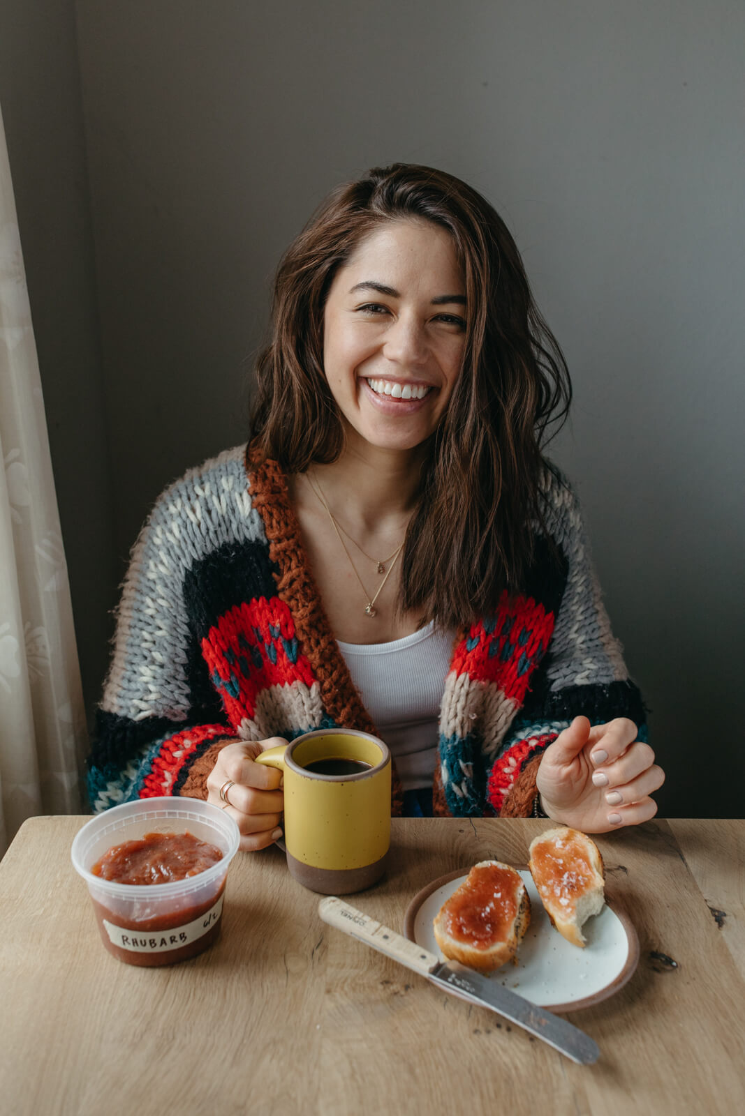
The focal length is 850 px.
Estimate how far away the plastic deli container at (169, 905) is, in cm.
75.8
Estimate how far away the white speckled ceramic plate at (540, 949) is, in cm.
77.9
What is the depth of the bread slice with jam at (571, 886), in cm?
84.1
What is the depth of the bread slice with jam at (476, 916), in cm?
78.1
